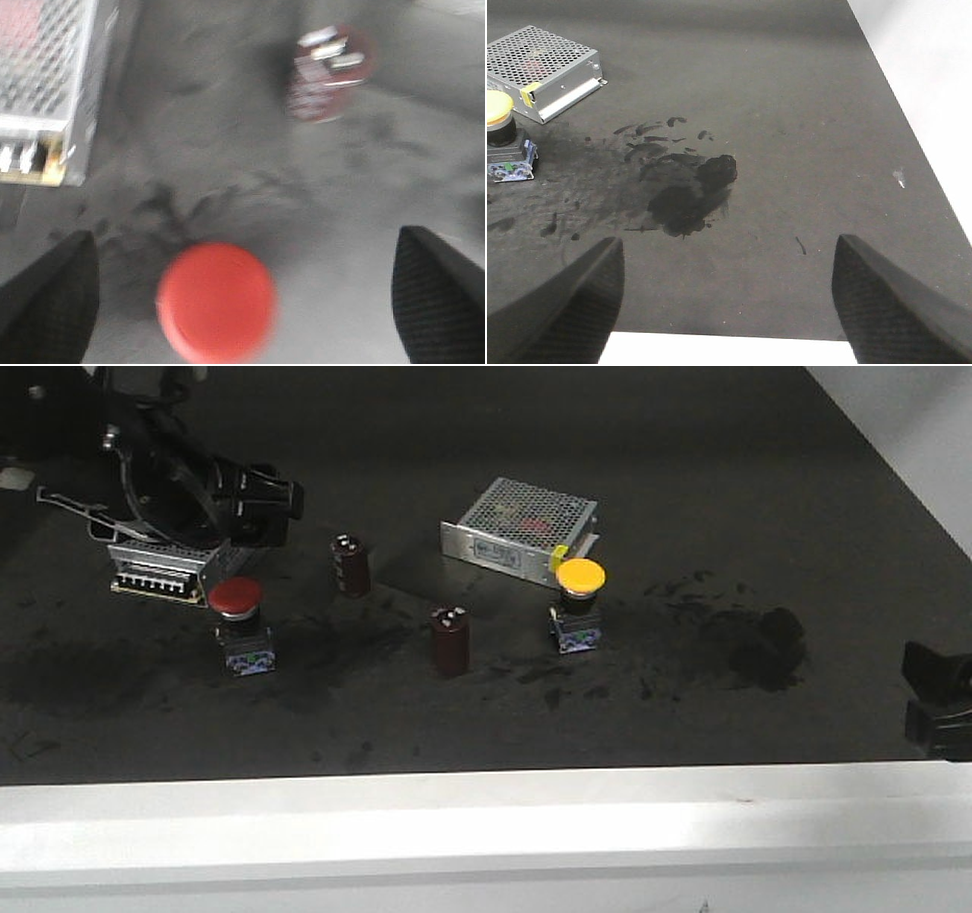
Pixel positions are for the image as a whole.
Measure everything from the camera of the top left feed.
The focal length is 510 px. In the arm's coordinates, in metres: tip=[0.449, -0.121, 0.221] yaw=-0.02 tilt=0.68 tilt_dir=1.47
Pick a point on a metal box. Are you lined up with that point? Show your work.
Metal box: pixel (20, 43)
Spot straight below the gripper: (233, 271)
Offset right in the image ≈ -0.099 m
Offset up in the image ≈ 0.104 m
Image right, in the arm's axes = (cos(yaw), sin(yaw)) = (cos(-0.02), sin(-0.02)) = (1.000, -0.020)
Image up, in the arm's axes = (-sin(yaw), cos(yaw)) = (0.020, 1.000)
Move = offset right × image right + offset up × image up = -0.099 × (1.000, -0.020) + 0.104 × (0.020, 1.000) = (-0.097, 0.106) m
Target = tip + move = (0.449, -0.121) + (-0.097, 0.106) = (0.352, -0.015) m
Distance to move = √((-0.097)² + 0.106²) = 0.144 m
Lined up (within 0.02 m)? 0.144 ≥ 0.02, so no
